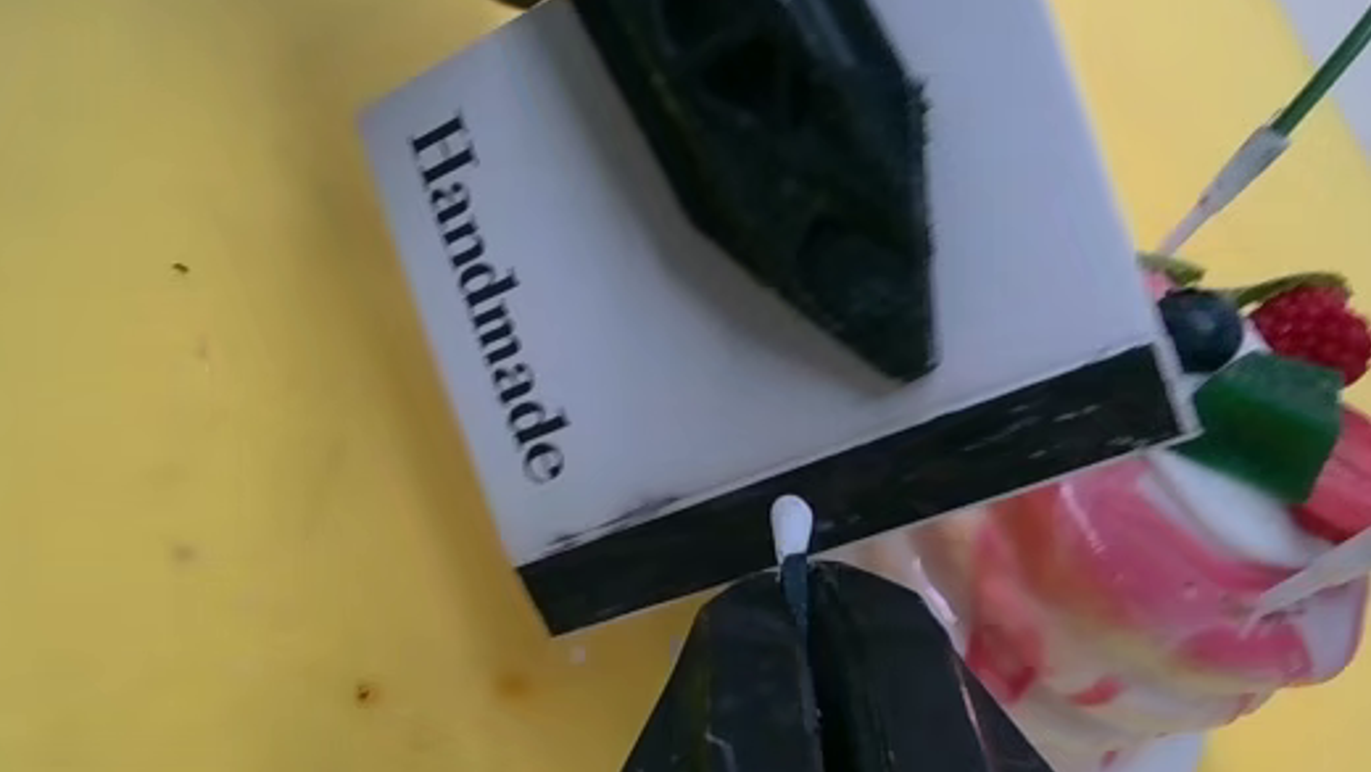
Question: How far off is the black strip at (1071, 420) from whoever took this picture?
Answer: 4.6in.

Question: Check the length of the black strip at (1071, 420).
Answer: 3.3in.

